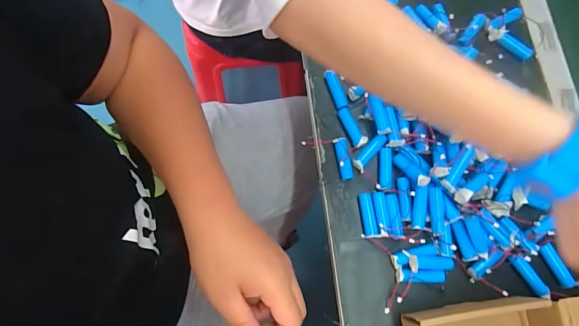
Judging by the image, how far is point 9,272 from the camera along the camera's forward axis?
277 millimetres

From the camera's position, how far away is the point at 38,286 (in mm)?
287

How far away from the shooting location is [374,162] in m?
0.416

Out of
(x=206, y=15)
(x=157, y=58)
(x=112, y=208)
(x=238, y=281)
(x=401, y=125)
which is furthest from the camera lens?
(x=206, y=15)

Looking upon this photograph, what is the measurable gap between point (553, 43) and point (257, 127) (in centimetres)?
42.6

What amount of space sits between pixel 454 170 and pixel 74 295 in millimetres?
389

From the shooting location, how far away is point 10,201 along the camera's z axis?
0.284m

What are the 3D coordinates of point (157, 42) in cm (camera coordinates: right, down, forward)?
(-14.3, -13.1, 38.6)

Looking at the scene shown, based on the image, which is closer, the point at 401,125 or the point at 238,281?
the point at 238,281

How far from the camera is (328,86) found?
1.427 feet

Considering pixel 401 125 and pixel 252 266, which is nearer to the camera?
pixel 252 266

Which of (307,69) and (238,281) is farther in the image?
(307,69)

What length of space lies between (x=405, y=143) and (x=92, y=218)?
0.334m

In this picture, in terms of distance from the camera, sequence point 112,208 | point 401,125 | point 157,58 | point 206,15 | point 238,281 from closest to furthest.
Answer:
point 238,281
point 112,208
point 157,58
point 401,125
point 206,15

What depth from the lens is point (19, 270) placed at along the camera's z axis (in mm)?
282

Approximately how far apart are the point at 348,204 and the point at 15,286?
32.1cm

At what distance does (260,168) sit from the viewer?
0.550 meters

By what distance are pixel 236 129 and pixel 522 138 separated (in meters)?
0.412

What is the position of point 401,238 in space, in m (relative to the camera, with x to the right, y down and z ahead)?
(0.126, 0.084, 0.390)

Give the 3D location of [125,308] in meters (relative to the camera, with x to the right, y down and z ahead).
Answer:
(-0.158, 0.141, 0.339)

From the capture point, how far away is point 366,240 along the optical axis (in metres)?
0.400

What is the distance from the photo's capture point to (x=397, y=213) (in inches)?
15.45
